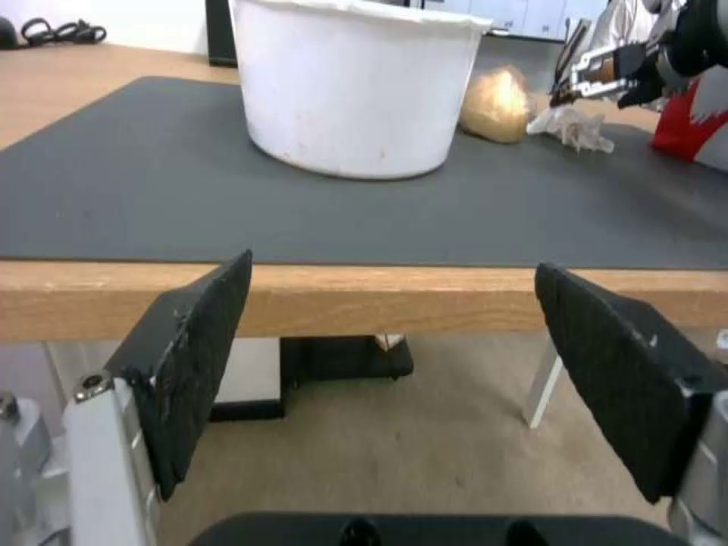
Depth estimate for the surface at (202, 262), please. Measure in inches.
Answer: Somewhere near 7.8 inches.
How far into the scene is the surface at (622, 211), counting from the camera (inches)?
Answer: It's 12.4 inches away.
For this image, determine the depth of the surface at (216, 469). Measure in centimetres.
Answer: Around 102.1 centimetres.
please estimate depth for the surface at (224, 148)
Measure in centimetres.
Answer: 31.9 centimetres.
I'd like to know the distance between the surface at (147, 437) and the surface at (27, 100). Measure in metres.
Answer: ~0.435 metres
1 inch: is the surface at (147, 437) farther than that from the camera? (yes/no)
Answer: yes
